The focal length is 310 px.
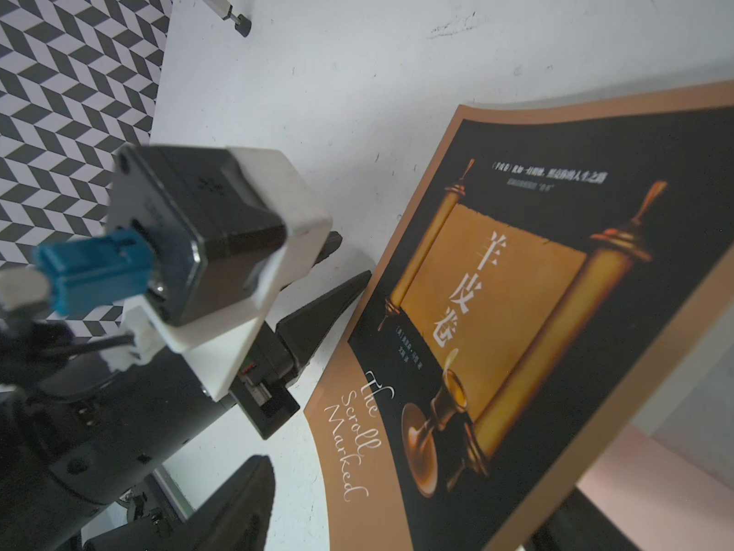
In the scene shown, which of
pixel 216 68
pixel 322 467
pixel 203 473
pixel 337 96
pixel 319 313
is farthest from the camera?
pixel 216 68

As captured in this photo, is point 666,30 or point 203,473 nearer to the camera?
point 666,30

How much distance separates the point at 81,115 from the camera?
1.459ft

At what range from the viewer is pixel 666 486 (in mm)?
119

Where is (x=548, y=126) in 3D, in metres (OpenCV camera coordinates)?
(0.075, -0.057, 0.131)

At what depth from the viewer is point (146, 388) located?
12.0 centimetres

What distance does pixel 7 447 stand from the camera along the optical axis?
0.099m

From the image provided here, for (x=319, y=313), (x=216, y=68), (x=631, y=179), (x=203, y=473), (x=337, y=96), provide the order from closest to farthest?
(x=631, y=179) → (x=319, y=313) → (x=337, y=96) → (x=203, y=473) → (x=216, y=68)

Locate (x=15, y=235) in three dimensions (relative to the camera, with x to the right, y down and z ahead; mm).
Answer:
(-492, -52, 414)

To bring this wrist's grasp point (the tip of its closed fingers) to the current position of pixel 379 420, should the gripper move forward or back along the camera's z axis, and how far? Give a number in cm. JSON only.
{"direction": "forward", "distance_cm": 7.2}

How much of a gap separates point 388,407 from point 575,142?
136mm

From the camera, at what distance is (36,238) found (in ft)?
1.411

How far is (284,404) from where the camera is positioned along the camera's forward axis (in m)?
0.140

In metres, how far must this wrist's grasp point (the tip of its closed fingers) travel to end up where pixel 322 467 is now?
0.129

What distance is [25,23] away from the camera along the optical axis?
1.274ft

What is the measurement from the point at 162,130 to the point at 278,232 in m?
0.554

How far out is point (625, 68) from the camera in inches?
5.63

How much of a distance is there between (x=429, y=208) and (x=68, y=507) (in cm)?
20.0

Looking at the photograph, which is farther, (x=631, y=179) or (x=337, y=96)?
(x=337, y=96)

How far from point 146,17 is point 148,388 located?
2.028ft

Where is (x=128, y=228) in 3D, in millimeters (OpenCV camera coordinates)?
(-61, -11, 77)

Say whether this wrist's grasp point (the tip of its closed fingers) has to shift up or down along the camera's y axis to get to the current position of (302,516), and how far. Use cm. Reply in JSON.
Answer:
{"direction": "down", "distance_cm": 11.3}

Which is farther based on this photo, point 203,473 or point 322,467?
point 203,473

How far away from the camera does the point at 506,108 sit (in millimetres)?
168

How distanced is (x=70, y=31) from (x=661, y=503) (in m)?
0.724

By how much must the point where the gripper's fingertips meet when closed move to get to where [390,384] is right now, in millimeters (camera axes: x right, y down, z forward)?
(15, 2, 70)

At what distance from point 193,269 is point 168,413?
0.299ft
